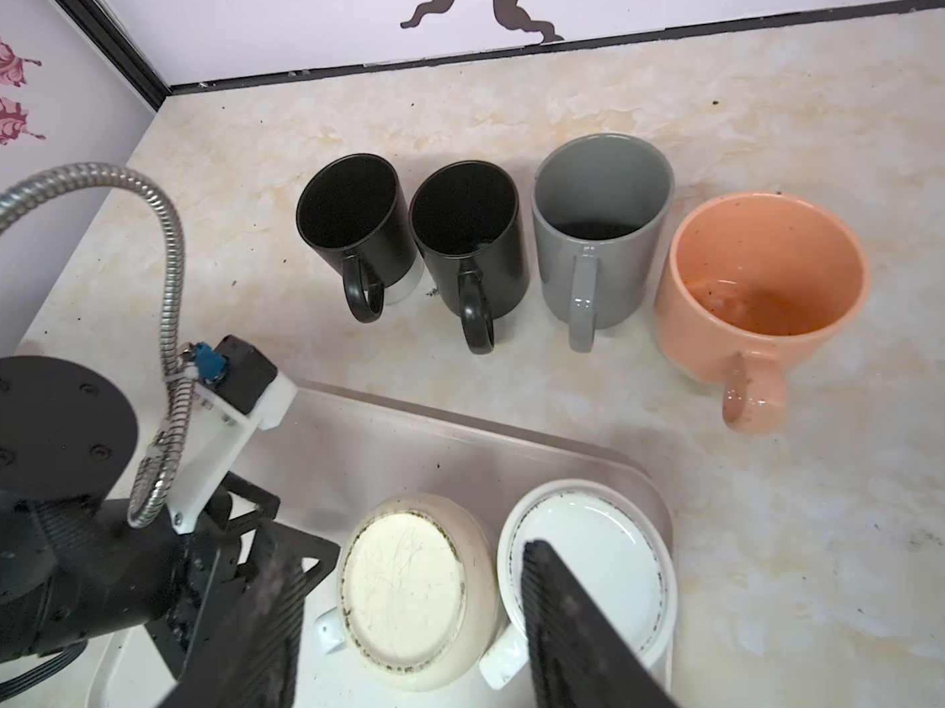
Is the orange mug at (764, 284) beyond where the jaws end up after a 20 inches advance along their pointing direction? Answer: No
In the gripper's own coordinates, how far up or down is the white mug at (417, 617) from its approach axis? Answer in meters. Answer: Go 0.136 meters down.
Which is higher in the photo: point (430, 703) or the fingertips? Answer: The fingertips are higher in the photo.
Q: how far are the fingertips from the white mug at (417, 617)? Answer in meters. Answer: Around 0.154 meters, I'd say.
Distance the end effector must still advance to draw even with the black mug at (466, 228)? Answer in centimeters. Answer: The black mug at (466, 228) is 30.5 centimeters ahead.
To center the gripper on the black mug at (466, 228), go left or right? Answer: From what I can see, right.
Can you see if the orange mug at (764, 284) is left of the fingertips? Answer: No
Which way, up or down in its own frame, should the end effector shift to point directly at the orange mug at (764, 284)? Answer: It's down.
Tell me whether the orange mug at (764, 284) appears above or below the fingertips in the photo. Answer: The orange mug at (764, 284) appears above the fingertips in the photo.
